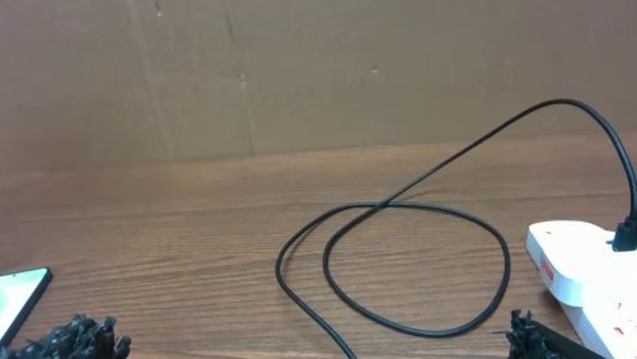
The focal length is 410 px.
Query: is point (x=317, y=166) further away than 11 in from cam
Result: yes
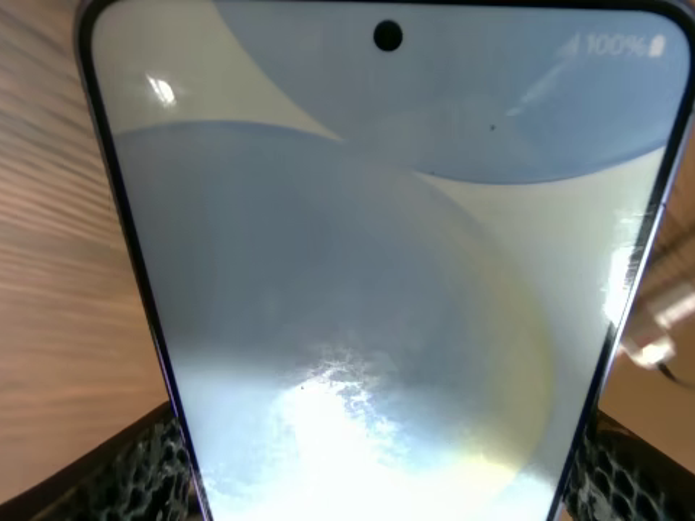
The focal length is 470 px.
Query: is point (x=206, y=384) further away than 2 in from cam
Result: yes
